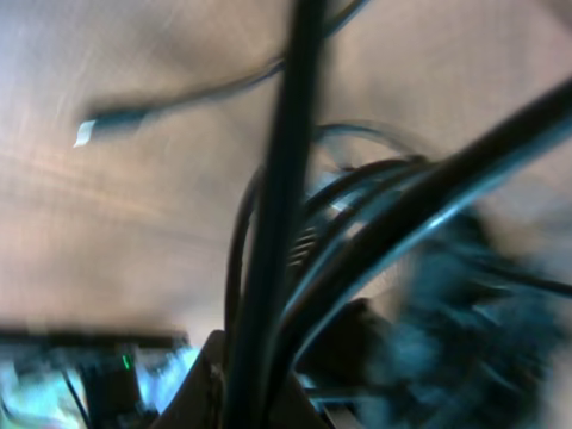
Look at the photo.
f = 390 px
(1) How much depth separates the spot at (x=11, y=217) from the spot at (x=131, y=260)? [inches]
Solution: 3.9 in
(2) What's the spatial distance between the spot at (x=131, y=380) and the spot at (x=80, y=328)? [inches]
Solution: 4.1 in
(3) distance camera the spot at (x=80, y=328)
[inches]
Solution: 14.9 in
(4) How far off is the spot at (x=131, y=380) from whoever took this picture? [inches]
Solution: 17.2 in
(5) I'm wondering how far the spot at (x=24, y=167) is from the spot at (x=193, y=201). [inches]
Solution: 4.5 in
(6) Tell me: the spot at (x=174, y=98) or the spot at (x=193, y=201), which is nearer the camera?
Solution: The spot at (x=174, y=98)
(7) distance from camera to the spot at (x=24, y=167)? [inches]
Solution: 7.3 in
